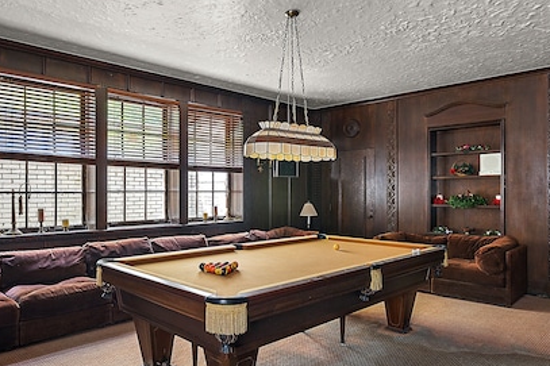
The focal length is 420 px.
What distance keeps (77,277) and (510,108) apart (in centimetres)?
592

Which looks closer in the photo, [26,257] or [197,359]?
[197,359]

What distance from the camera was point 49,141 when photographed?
4.57 m

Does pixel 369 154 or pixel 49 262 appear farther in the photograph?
pixel 369 154

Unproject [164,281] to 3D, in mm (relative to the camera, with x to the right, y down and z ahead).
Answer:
(-670, 593, 2441)

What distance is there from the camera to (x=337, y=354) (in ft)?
11.7

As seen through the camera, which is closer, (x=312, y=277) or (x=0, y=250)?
(x=312, y=277)

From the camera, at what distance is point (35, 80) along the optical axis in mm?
4482

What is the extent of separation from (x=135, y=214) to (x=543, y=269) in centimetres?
542

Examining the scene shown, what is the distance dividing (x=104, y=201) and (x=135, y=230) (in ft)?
1.79

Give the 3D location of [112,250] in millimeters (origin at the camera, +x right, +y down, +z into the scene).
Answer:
(-1839, 764, 4557)

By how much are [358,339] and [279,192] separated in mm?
3735

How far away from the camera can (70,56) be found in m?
4.63

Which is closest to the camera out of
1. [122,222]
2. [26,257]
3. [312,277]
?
[312,277]

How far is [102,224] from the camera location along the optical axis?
194 inches

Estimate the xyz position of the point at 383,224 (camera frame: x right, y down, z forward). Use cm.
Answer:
(181, 71, 719)

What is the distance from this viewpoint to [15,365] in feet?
10.5

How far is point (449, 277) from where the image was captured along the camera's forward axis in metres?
5.61

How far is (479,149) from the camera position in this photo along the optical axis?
6.20m

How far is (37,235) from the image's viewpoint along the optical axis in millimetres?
4424

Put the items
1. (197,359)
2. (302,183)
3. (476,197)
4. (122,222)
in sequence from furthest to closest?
(302,183) > (476,197) > (122,222) > (197,359)

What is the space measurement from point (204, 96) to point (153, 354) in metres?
4.02

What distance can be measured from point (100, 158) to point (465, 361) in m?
4.33
